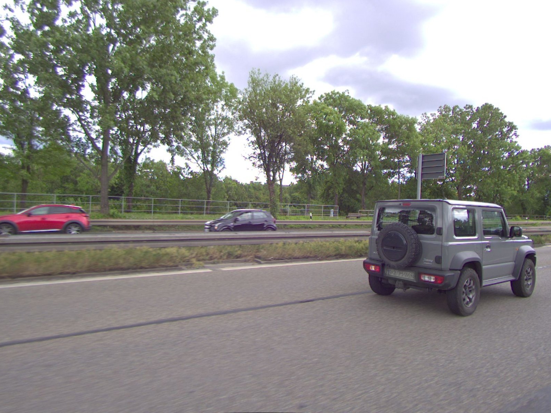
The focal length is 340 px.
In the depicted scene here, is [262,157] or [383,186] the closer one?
[262,157]

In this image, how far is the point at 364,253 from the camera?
453cm

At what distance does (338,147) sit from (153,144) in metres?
25.7

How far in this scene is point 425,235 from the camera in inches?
183

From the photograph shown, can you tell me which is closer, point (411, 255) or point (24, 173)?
point (411, 255)

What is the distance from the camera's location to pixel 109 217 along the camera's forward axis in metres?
16.4

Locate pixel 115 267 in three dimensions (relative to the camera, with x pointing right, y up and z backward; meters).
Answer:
(-3.59, -1.32, -7.49)

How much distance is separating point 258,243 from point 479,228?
628cm

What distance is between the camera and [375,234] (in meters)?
4.64

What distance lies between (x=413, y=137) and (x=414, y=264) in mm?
39925

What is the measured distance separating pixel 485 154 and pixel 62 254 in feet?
191

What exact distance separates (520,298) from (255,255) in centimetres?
615

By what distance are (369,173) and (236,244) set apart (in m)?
36.1

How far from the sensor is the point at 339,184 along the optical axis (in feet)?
132

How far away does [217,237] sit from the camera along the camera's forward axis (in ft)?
31.4

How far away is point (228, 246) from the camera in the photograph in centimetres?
977

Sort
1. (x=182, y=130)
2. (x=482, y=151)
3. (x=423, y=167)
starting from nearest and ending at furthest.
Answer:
(x=182, y=130) → (x=423, y=167) → (x=482, y=151)

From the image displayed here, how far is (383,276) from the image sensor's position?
14.6 ft

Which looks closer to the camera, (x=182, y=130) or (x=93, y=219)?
(x=93, y=219)

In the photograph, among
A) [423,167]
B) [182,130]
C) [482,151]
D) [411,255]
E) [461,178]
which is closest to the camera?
[411,255]

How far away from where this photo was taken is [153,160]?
1140 inches

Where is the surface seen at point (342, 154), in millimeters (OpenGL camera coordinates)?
(8208, 6137, -42002)

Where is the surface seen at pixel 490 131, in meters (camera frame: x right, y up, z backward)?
(32.55, 10.92, -52.51)
